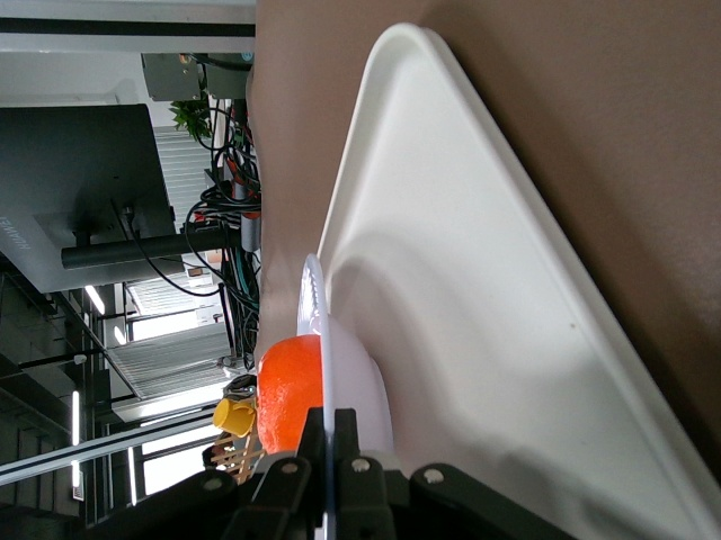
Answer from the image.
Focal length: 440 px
d(pixel 284,119, pixel 487,505) (m) = 0.338
closest between pixel 376,114 and pixel 487,505 = pixel 487,505
depth reading for pixel 444,65 (m) = 0.125
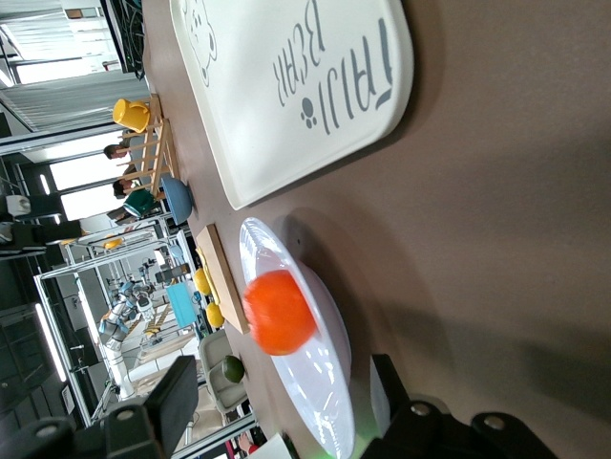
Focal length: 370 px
d(pixel 535,317, pixel 343,124) (m) = 0.130
closest between pixel 417,138 and pixel 585,300 = pixel 585,300
depth reading for pixel 538,35 (m) = 0.102
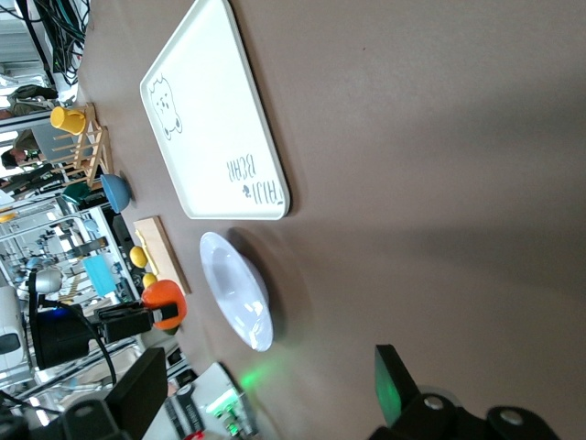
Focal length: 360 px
d(pixel 364,268, pixel 355,82) (m) = 0.175
closest between pixel 90,104 and pixel 355,82 = pixel 355,82
depth reading for pixel 406,336 (m) = 0.342
